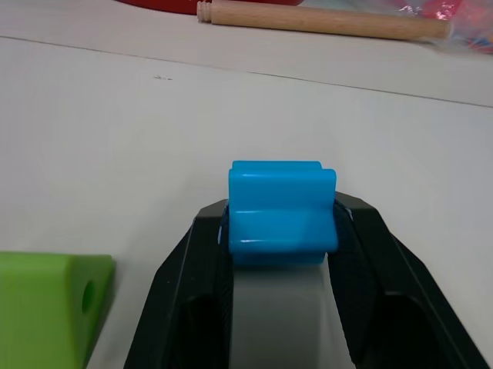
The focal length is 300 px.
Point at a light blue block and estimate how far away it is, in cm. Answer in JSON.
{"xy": [283, 210], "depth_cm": 8.5}
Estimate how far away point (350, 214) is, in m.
0.074
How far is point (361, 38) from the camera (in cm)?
29.6
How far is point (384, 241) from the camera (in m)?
0.066
